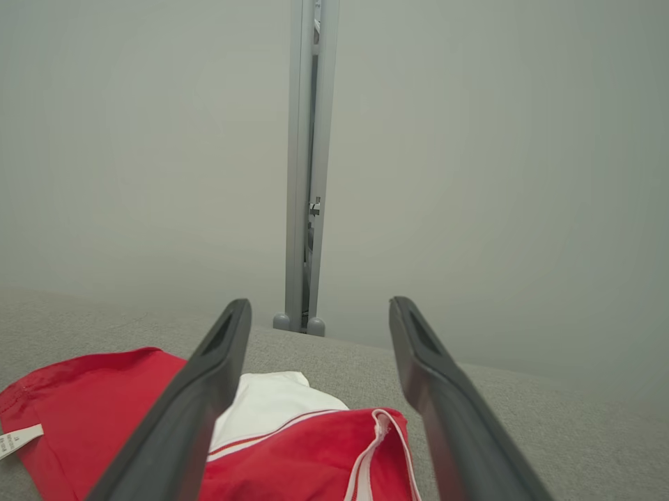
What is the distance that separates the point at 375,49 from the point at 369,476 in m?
0.594

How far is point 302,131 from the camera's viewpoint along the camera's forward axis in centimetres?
62.7

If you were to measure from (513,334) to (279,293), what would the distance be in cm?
45.8

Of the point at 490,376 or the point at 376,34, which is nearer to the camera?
the point at 490,376

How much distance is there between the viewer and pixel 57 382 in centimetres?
26.5

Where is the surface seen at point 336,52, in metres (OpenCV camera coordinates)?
(0.001, -0.324, 0.587)

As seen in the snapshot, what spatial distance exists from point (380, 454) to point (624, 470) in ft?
0.725

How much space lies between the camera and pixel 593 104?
529 mm

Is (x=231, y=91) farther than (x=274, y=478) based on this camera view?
Yes

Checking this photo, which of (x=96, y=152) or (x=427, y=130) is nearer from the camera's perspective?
(x=427, y=130)

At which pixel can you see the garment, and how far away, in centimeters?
(93,396), 25.7 centimeters

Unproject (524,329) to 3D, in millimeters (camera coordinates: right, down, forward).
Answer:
(345, 145, 634)

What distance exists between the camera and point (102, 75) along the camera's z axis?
66.7 centimetres

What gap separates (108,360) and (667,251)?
779 millimetres

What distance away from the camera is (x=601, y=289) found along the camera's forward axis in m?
0.589

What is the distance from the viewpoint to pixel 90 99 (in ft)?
2.249

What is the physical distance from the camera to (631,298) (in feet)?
1.907

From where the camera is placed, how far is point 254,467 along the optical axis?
0.178 meters
